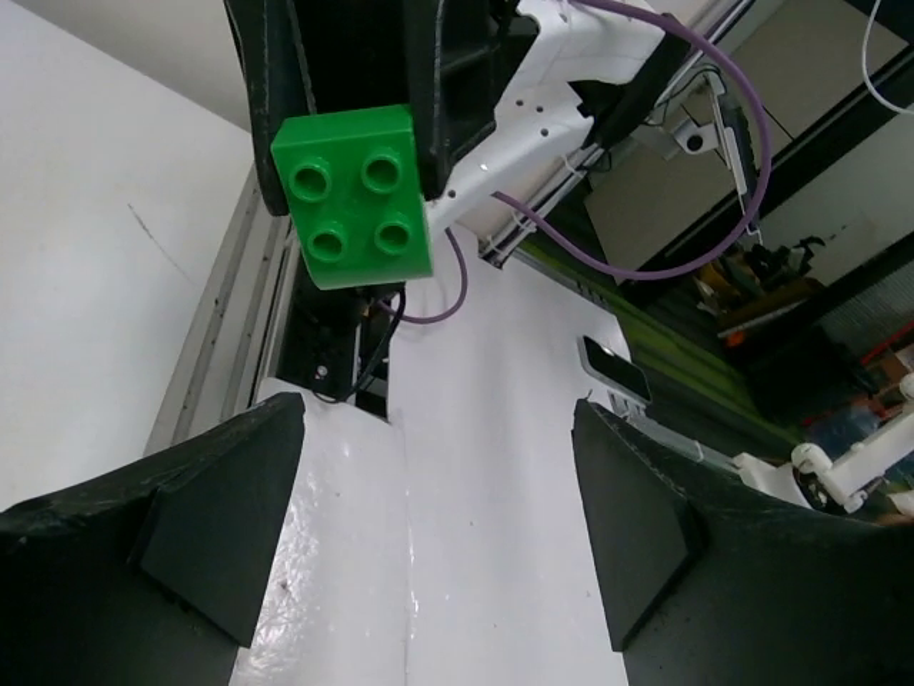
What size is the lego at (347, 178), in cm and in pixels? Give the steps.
Actual size ≈ 4.2 cm
Opposite edges: (338, 112), (363, 285)
Size in pixels = √((363 - 338)² + (285 - 112)²) = 175 px
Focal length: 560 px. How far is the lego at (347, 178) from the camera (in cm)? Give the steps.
Distance from the camera = focal length × actual size / size in pixels = 560 × 4.2 / 175 = 13.4 cm
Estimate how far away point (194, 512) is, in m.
0.091
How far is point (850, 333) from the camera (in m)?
3.875
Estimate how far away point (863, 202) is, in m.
3.661
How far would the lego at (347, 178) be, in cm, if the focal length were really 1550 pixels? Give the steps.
Distance from the camera = focal length × actual size / size in pixels = 1550 × 4.2 / 175 = 37.2 cm
